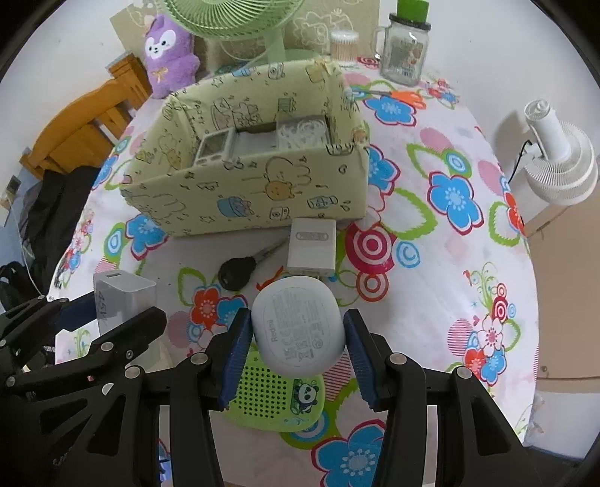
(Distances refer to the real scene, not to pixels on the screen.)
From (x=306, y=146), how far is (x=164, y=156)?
0.151 m

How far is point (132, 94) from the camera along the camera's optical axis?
377 mm

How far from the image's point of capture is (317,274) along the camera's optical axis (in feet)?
0.647

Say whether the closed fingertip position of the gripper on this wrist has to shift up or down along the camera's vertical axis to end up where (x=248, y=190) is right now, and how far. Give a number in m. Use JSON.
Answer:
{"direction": "up", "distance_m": 0.084}

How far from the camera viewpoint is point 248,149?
0.850ft

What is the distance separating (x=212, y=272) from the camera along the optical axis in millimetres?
218

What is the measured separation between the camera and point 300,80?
0.653 ft

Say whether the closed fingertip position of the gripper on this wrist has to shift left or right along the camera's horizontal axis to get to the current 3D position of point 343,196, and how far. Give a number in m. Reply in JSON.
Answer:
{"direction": "right", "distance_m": 0.034}

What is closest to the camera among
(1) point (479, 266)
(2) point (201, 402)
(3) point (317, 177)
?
(2) point (201, 402)

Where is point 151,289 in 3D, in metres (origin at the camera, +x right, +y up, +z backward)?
(-0.086, -0.019, -0.115)

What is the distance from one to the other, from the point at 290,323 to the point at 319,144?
194 mm

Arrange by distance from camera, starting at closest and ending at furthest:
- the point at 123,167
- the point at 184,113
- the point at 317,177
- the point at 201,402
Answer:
the point at 201,402
the point at 317,177
the point at 184,113
the point at 123,167

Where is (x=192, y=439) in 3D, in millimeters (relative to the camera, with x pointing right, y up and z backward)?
(-27, -47, -41)

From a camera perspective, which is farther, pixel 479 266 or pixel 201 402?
pixel 479 266

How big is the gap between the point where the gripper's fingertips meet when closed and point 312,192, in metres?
0.091

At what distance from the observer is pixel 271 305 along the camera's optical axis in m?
0.110

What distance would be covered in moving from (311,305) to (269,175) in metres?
0.088

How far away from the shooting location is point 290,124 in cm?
24.2

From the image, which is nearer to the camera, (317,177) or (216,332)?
(317,177)

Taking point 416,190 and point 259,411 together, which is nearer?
point 259,411

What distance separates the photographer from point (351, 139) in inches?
5.69

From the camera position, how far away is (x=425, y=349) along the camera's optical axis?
6.85 inches

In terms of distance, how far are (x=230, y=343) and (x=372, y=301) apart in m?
0.142

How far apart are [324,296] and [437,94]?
0.449 m

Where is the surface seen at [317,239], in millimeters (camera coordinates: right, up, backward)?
(16, 14, -193)

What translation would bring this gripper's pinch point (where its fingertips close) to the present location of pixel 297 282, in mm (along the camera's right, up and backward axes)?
(-1, 23, 15)

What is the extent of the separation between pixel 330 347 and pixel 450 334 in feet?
0.494
